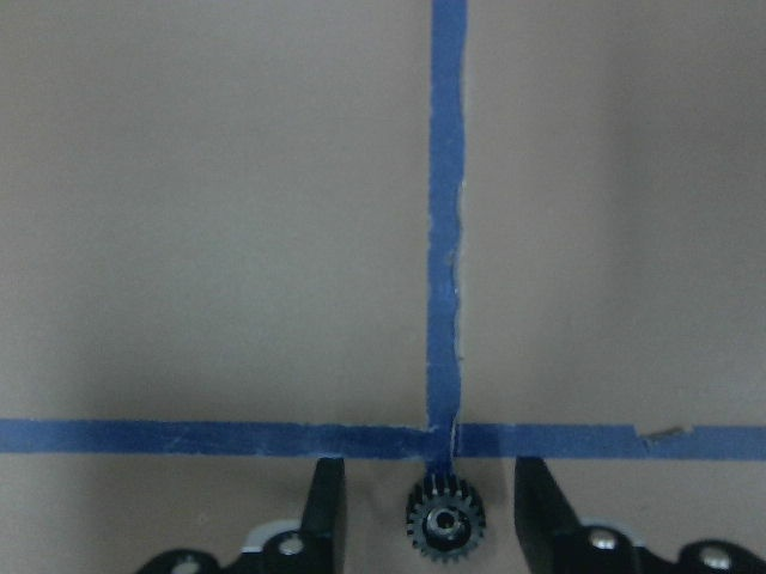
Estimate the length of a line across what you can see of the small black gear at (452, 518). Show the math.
Real size ≈ 2.1 cm
Opposite edges: (407, 518), (484, 518)
Size in the image = 484 − 407 = 77 px
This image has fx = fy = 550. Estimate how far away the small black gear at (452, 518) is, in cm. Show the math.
Depth = focal length × real size ÷ size in the image = 550 × 2.1 ÷ 77 = 15.0 cm
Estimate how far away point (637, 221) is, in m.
0.157
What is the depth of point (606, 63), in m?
0.154
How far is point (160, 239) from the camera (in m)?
0.161
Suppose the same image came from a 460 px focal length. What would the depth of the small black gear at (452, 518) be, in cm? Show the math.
Depth = focal length × real size ÷ size in the image = 460 × 2.1 ÷ 77 = 12.5 cm
